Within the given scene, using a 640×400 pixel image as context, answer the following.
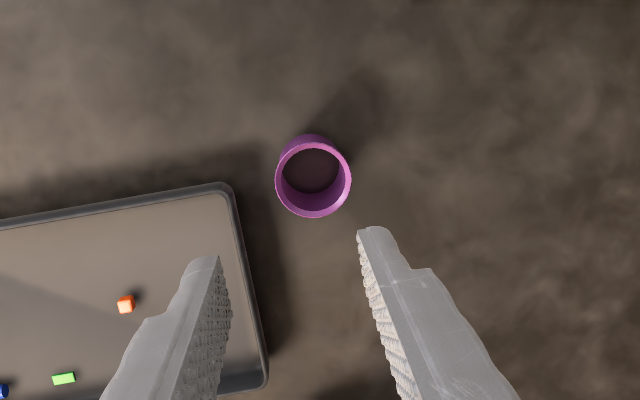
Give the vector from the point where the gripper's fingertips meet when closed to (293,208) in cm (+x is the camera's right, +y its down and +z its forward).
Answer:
(-0.7, -2.1, 15.7)

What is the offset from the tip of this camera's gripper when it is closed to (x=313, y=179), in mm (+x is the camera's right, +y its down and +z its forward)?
(5, -40, 200)

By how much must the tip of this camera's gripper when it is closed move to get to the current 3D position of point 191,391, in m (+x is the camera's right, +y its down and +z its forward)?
(-0.020, 0.018, -0.074)

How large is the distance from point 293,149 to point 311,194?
6.2 cm

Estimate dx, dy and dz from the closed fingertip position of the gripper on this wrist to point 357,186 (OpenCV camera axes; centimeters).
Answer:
(3.6, -3.6, 20.6)

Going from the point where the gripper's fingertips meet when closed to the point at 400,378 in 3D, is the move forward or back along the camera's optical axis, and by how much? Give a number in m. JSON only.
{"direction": "back", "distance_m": 0.073}

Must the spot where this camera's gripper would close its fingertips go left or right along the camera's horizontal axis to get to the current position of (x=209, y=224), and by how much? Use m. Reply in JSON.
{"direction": "left", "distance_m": 0.068}

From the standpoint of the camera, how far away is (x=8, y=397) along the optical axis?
430 mm

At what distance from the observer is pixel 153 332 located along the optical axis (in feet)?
0.487

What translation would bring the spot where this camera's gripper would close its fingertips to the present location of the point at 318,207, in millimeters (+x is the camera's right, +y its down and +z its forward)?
(8, -21, 167)

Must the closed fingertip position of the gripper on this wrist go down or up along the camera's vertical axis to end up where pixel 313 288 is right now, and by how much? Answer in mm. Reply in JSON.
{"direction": "down", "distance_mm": 40}

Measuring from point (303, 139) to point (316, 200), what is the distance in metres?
0.042

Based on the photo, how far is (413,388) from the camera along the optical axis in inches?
4.35

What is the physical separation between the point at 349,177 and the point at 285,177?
0.062 m

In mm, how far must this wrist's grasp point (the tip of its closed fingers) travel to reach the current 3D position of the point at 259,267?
222

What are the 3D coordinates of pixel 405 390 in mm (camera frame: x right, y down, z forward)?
(19, 43, 131)

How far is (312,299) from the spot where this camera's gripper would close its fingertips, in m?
0.231

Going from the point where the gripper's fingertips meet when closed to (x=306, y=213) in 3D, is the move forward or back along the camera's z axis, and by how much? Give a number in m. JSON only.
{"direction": "forward", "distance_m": 0.158}

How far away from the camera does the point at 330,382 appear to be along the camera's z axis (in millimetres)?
451

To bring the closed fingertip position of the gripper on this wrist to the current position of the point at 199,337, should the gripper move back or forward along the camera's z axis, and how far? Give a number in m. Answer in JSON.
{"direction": "back", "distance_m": 0.055}
